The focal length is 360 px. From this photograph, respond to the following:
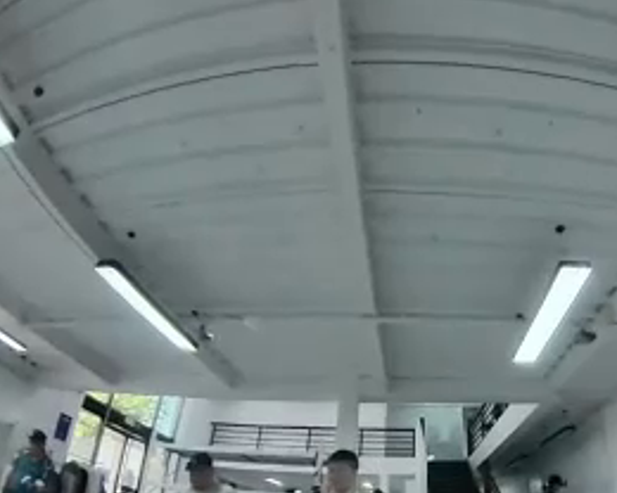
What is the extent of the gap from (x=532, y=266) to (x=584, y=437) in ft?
11.848

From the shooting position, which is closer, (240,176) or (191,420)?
(240,176)

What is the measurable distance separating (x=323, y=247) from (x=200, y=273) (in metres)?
1.096

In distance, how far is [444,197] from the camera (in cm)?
203.8

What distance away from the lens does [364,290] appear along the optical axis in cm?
249.7

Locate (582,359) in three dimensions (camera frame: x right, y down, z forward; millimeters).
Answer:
(2534, 950, 2562)

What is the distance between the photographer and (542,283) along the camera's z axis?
230.5 cm

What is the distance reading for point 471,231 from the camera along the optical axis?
2152 millimetres

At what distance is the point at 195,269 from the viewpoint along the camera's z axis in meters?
2.983

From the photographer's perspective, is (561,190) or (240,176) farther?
(240,176)

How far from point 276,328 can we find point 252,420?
2856mm

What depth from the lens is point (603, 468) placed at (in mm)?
2916

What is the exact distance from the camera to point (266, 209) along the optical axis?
2.409 metres

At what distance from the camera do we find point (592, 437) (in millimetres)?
3354

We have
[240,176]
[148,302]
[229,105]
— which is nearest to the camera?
[229,105]

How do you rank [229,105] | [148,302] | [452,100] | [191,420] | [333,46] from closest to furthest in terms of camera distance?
[333,46] → [452,100] → [229,105] → [148,302] → [191,420]

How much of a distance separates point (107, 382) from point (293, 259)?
4038 mm

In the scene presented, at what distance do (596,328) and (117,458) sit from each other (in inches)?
319.35

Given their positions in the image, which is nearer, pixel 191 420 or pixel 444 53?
pixel 444 53

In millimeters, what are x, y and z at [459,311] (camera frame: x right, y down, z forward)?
(1231, 508, 2757)

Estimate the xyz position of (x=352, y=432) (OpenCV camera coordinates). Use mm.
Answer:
(404, 2063, 3644)

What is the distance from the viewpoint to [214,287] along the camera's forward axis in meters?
3.125

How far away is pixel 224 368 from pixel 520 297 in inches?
132.08
